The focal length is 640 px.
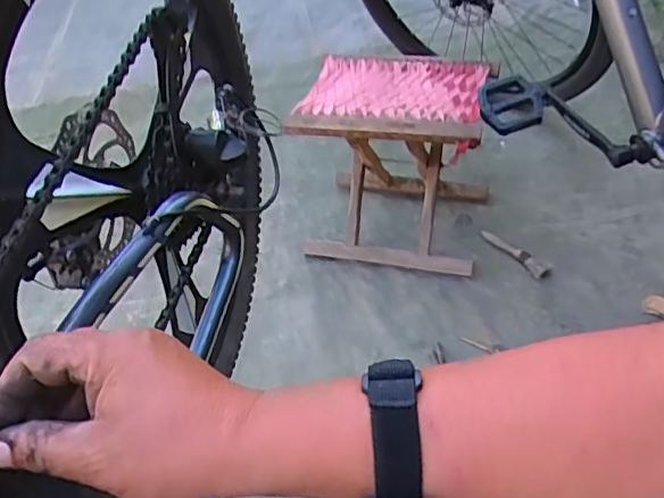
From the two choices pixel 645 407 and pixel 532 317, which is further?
pixel 532 317

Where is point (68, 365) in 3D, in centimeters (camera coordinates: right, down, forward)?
(-12.2, 5.4, 29.9)

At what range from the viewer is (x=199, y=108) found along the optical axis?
0.752 meters

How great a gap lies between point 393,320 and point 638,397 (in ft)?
2.743

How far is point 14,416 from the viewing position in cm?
31.0

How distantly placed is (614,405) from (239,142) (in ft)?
1.218

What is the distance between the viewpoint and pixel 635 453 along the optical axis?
25.7 centimetres

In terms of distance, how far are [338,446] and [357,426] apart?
0.49 inches

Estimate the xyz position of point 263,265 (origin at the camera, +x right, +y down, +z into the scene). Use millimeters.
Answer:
(-130, 31, 1216)

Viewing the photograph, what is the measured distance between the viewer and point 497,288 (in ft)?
3.649

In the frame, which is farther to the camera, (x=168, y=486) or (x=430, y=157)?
(x=430, y=157)

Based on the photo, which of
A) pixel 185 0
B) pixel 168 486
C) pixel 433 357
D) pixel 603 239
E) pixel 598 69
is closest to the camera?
pixel 168 486

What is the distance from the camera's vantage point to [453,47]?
186.9 cm

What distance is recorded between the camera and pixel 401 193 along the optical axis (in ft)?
4.470

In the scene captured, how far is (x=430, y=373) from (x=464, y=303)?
2.686ft

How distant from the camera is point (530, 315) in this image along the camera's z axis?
41.43 inches

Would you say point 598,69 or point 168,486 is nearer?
point 168,486

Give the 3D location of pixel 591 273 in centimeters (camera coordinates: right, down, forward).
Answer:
(44.2, 4.2, 109.4)

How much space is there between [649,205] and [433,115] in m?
0.497

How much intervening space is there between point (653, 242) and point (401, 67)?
0.548 metres

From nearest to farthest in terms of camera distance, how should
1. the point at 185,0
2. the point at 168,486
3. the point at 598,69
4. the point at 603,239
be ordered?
the point at 168,486
the point at 185,0
the point at 603,239
the point at 598,69

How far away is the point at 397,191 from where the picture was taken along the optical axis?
1353mm

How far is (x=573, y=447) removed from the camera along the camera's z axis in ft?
0.865
